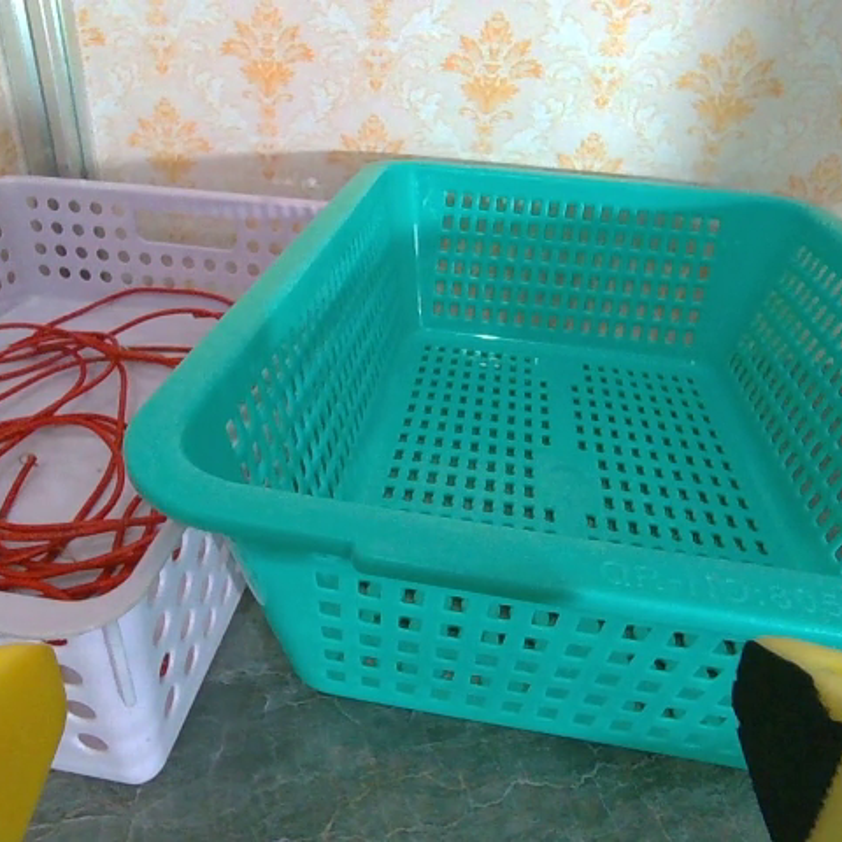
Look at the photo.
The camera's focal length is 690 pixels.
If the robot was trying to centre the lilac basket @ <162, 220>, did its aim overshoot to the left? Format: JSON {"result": "no"}
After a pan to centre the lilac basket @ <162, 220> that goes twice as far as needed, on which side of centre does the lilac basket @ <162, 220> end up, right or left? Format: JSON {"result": "right"}
